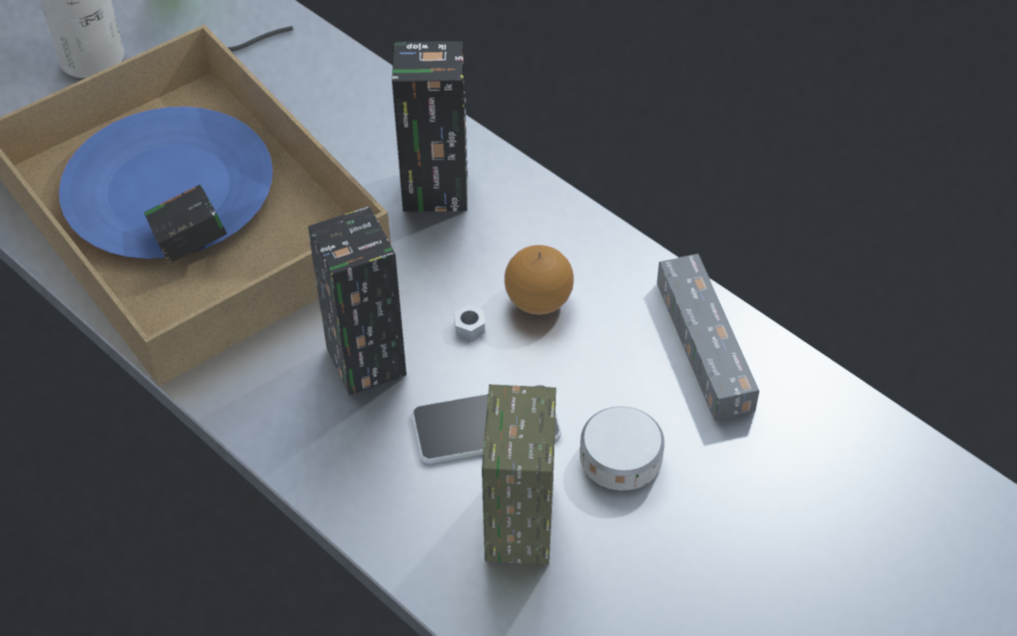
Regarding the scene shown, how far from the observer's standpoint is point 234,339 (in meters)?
1.661

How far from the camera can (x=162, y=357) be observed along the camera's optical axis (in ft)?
5.267

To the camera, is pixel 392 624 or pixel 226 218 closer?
pixel 226 218

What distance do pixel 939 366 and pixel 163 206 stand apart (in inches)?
63.76

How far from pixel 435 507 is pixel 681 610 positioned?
0.264 metres

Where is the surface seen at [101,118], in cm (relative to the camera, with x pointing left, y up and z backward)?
(49.8, 24.3, -187.7)

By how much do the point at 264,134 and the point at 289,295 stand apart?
0.286 metres

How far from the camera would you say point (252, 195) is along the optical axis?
1.785 metres

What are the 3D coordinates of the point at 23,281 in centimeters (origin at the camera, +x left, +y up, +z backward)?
(93.7, 7.0, -296.9)

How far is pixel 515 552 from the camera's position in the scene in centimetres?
147.8

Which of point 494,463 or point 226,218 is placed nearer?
point 494,463

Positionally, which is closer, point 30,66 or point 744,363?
point 744,363

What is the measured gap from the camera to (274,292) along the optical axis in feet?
5.426

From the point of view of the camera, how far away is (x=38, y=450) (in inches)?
107.04

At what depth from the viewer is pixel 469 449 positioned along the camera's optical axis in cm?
156.9

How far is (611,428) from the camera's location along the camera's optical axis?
1.551 meters

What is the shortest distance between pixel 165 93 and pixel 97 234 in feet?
0.831

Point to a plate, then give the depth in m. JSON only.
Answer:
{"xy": [161, 172], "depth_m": 1.825}
